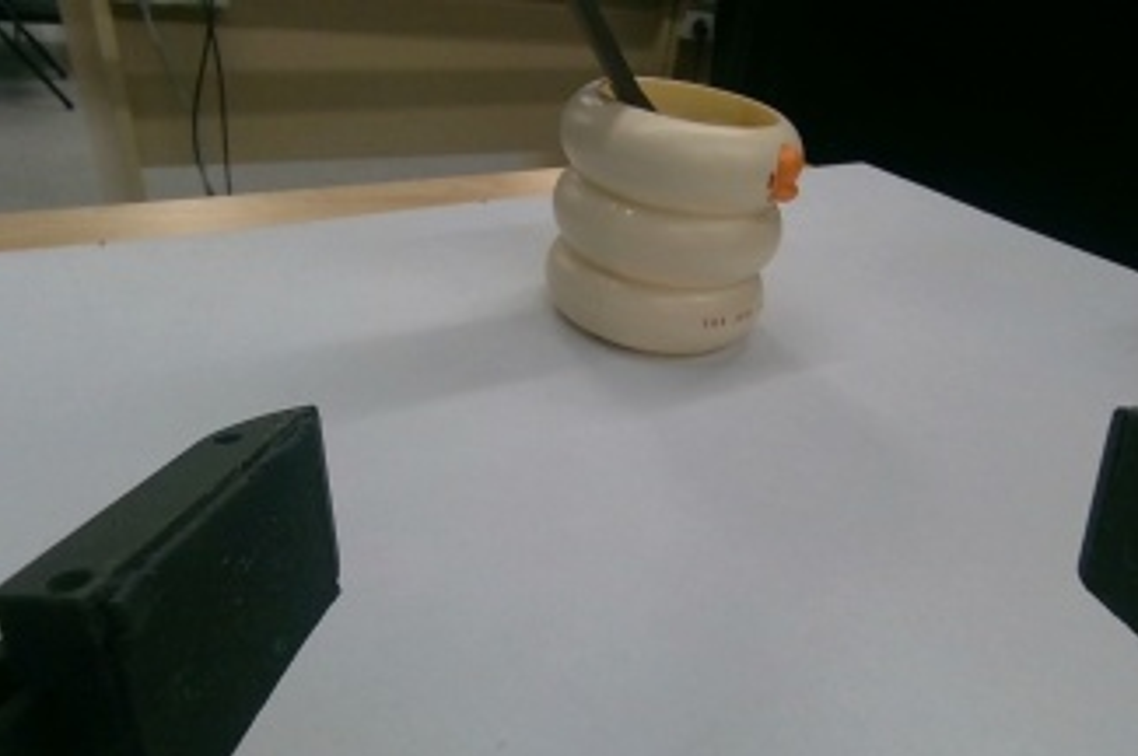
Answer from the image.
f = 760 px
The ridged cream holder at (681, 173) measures 9.5 cm across.
